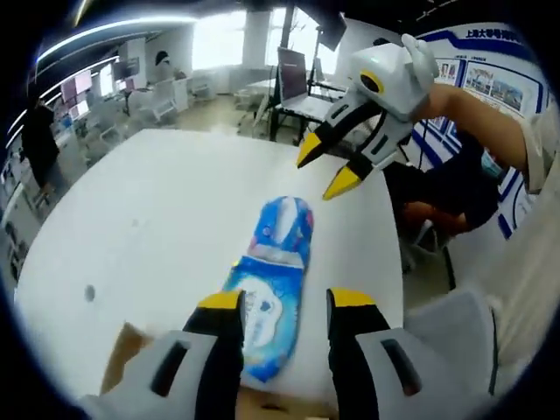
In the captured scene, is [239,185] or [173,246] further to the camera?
[239,185]

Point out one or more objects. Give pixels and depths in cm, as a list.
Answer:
- tissue pack [284, 232]: 29.7 cm
- wipes pack [262, 319]: 21.4 cm

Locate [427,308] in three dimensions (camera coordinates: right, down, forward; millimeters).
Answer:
(249, 178, 220)

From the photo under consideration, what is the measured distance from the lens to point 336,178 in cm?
19.9

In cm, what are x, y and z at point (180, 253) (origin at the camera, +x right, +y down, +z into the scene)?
(-20.1, 8.5, 30.2)

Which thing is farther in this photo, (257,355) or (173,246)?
(173,246)

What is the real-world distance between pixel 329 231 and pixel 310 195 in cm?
11.3

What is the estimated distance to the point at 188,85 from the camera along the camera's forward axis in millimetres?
3104

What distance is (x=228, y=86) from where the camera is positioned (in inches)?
146.96

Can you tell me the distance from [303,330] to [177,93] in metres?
4.25

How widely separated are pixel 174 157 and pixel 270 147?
33.8 cm

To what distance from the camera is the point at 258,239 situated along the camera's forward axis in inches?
11.64

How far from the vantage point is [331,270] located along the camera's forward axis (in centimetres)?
31.7

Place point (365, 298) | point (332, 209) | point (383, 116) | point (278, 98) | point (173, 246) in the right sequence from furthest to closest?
point (278, 98)
point (332, 209)
point (173, 246)
point (383, 116)
point (365, 298)

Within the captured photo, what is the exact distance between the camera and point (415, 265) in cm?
119.7

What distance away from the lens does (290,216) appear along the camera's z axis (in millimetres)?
317

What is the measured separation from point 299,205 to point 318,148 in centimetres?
14.4

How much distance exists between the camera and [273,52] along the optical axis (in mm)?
3241
